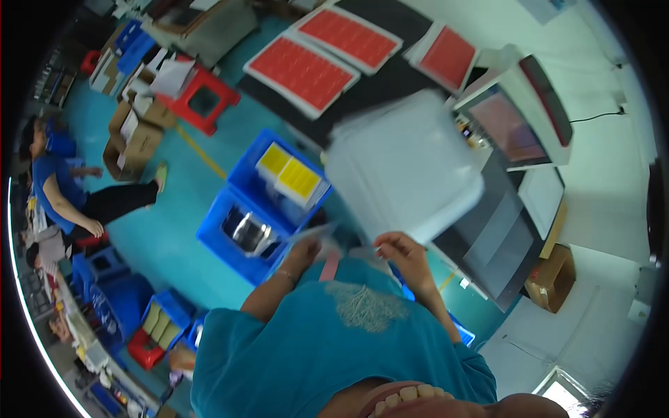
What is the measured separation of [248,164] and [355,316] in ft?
3.536

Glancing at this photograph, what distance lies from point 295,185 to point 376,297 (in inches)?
34.55

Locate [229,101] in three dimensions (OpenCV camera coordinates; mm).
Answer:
(-729, -758, 1200)

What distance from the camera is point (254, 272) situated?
47.56 inches

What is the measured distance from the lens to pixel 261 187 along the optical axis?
130.5 cm

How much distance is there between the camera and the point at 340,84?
1.644 ft

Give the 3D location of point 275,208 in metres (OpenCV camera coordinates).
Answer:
(-0.379, -0.028, 1.323)

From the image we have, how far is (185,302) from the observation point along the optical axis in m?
1.336

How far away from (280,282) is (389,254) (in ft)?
0.814

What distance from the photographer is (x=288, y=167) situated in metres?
1.109

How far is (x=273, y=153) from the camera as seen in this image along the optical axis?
3.780ft

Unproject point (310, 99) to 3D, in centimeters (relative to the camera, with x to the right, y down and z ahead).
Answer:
(-6.5, -29.6, 50.4)

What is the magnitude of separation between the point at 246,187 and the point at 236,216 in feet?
0.685

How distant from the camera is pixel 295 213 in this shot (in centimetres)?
126.4

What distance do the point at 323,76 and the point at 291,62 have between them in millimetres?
106

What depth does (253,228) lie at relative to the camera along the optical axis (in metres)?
1.242

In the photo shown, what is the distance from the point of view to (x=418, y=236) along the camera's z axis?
482 mm
